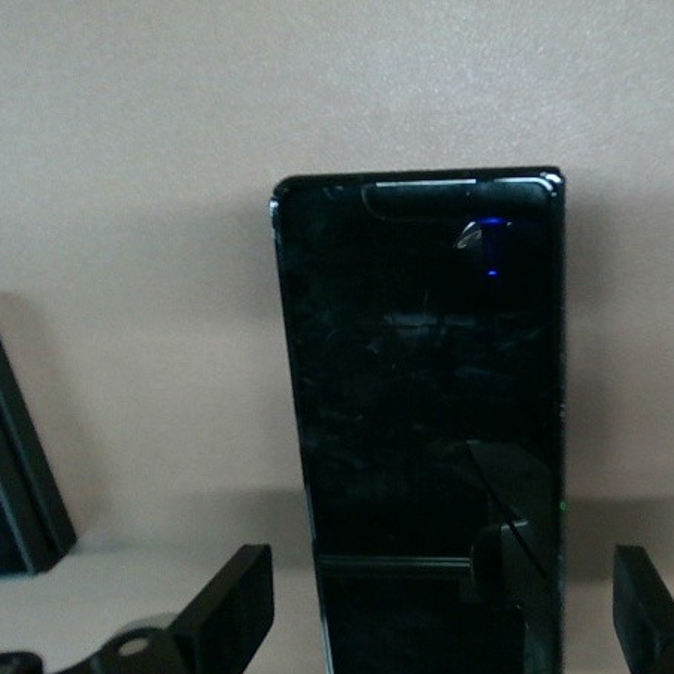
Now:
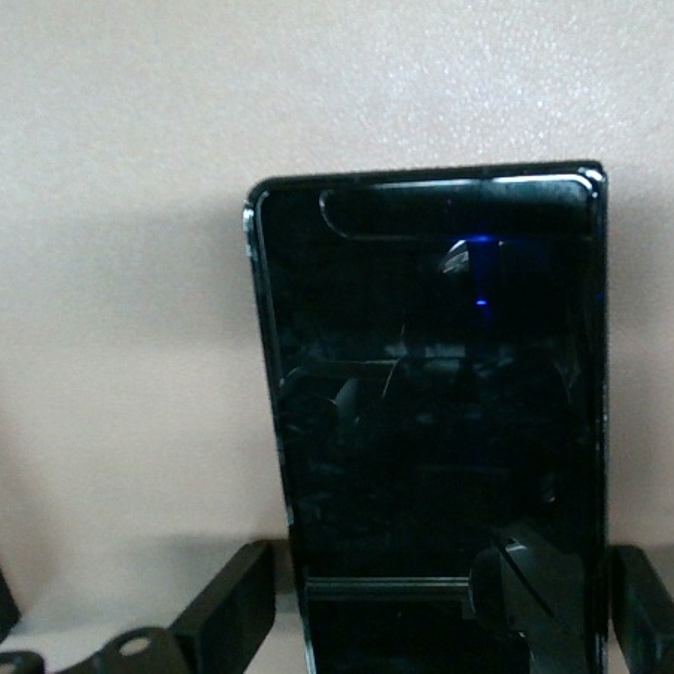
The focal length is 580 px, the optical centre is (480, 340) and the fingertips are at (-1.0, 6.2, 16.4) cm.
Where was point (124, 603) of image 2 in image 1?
[164, 531]
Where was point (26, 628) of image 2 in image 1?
[82, 548]
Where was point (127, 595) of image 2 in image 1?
[167, 525]
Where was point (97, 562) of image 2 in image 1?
[142, 495]
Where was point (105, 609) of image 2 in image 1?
[149, 536]
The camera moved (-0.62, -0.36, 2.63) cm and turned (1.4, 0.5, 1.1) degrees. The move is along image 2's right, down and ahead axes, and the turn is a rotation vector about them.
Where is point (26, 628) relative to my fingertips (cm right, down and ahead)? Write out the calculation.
In image 1: (82, 548)
Lens distortion: small
With the camera's turn undone = (82, 548) rotated by (-1.4, -0.5, -1.1) degrees = (75, 573)
Parallax in y = 573 − 628 = -55 px
Pixels from centre = 573 − 340 = 233 px
Depth = (focal length × move down − pixels from centre × move ahead) / parallax = (580 × (-0.36) − 233 × 2.63) / (-55) = (-208.8 − 612.79) / (-55) = -821.59 / (-55) = 14.9 cm
Right of the camera ≈ -11.8 cm
Down from the camera ≈ 7.5 cm
Offset = (right, down, depth) − fingertips = (-11.8, 7.5, 14.9) − (-1.0, 6.2, 16.4) = (-10.8, 1.3, -1.5) cm
Is that point where the fingertips would close? no
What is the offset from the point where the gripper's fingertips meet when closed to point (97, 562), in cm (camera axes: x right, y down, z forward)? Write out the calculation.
In image 1: (142, 495)
Lens distortion: small
With the camera's turn undone = (142, 495) rotated by (-1.4, -0.5, -1.1) degrees = (136, 518)
Parallax in y = 518 − 562 = -44 px
Pixels from centre = 518 − 340 = 178 px
Depth = (focal length × move down − pixels from centre × move ahead) / parallax = (580 × (-0.36) − 178 × 2.63) / (-44) = (-208.8 − 468.14) / (-44) = -676.94 / (-44) = 15.4 cm
Right of the camera ≈ -10.3 cm
Down from the camera ≈ 6.0 cm
Offset = (right, down, depth) − fingertips = (-10.3, 6.0, 15.4) − (-1.0, 6.2, 16.4) = (-9.3, -0.2, -1.0) cm
Is that point where the fingertips would close? no
